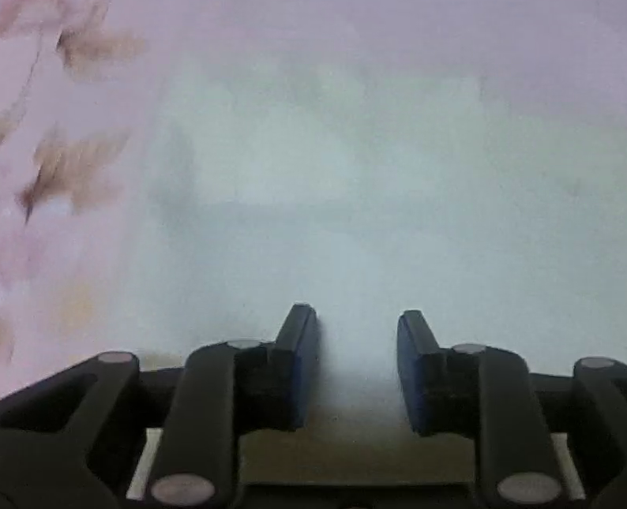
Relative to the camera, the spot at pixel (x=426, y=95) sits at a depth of 261 mm.
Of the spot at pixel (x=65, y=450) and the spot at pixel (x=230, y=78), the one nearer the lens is the spot at pixel (x=65, y=450).
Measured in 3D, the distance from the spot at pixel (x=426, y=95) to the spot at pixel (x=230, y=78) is 90 mm.
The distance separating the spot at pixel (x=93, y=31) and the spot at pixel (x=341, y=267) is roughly 179 mm.
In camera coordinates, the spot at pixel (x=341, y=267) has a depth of 198 mm.
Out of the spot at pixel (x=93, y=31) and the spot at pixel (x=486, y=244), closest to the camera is the spot at pixel (x=486, y=244).
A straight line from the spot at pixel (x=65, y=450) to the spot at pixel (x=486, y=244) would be 173 mm long.
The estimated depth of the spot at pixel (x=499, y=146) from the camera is 246 mm.
